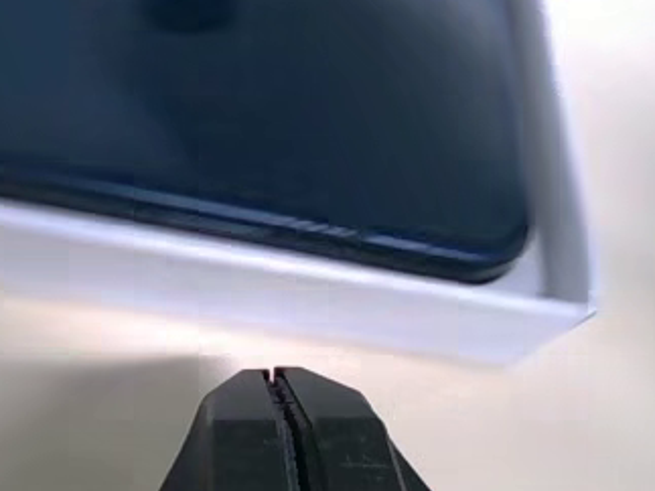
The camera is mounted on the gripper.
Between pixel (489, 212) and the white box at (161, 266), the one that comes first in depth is the white box at (161, 266).
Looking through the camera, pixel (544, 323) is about 5.0 in away.
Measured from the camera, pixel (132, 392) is 4.4 in away.
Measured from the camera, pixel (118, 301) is 4.5 in away.
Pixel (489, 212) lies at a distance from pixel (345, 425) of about 2.5 in.
